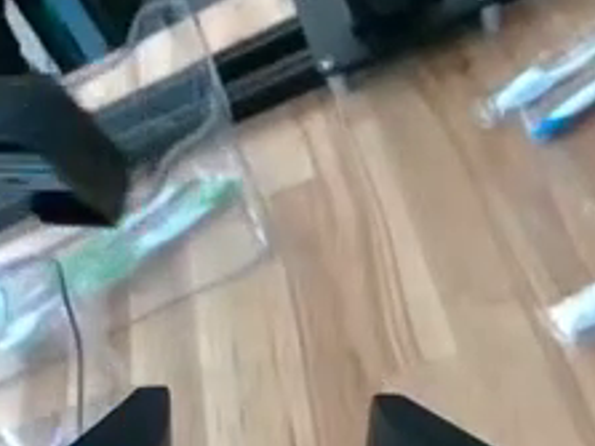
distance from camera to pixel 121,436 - 8.8 cm
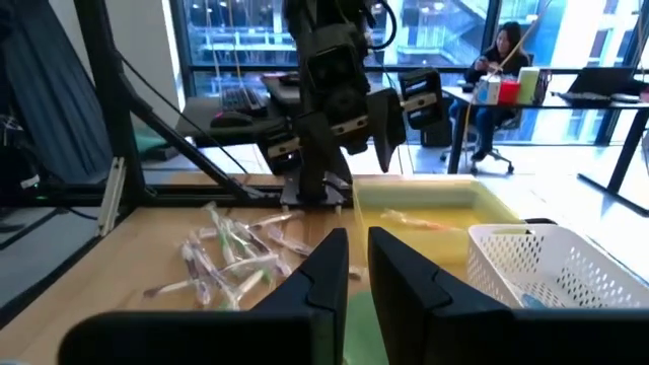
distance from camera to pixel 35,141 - 218.0 cm
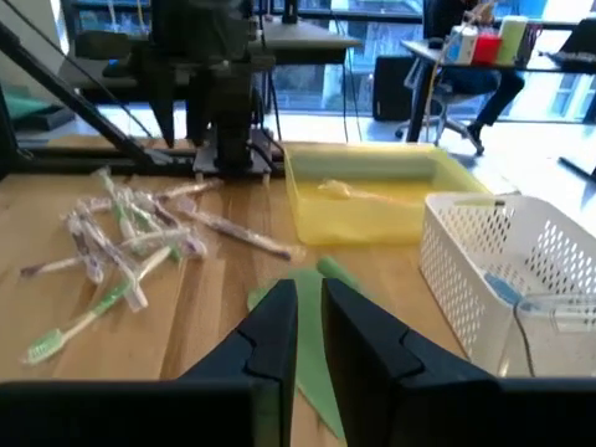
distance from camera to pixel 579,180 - 284.2 cm
